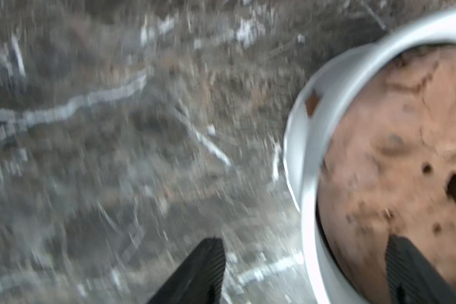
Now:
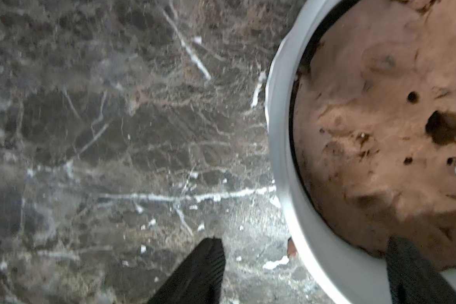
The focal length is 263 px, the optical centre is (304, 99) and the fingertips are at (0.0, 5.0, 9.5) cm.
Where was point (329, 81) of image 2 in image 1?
[345, 172]
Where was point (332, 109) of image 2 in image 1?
[354, 196]
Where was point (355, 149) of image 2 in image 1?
[383, 226]
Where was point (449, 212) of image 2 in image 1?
out of view
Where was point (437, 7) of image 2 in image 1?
[429, 85]
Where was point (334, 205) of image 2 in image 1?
[375, 286]
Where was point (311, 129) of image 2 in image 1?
[338, 218]
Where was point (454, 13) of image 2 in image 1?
[447, 84]
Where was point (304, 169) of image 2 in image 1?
[340, 257]
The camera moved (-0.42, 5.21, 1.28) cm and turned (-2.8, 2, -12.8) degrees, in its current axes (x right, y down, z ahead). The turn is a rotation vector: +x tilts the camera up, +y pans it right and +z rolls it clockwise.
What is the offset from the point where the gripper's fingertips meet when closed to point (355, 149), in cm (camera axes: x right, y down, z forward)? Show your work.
In image 1: (383, 226)
Lens distortion: small
Corrected for the turn = (383, 226) rotated by (2.8, -2, 12.8) degrees = (344, 222)
Disparity in y = 222 - 149 = 73 px
Pixels from centre = 222 - 99 = 123 px
Depth = (focal length * move down - pixels from centre * move ahead) / disparity = (263 * 5.21 - 123 * 1.28) / 73 = (1370.23 - 157.44) / 73 = 1212.79 / 73 = 16.6 cm
Right of the camera: about 3.2 cm
Down from the camera: about 3.0 cm
Offset = (right, down, depth) - fingertips = (3.2, 3.0, 16.6) - (0.0, 5.0, 9.5) = (3.2, -2.0, 7.1) cm
If I closed now, would that point be between the fingertips? no
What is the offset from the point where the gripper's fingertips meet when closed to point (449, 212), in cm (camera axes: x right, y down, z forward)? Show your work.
In image 1: out of view, so can't triangulate
Depth: about 16.8 cm
Right of the camera: about 9.3 cm
Down from the camera: about 6.8 cm
Offset = (right, down, depth) - fingertips = (9.3, 6.8, 16.8) - (0.0, 5.0, 9.5) = (9.3, 1.8, 7.3) cm
If I closed now, would that point be between the fingertips? no
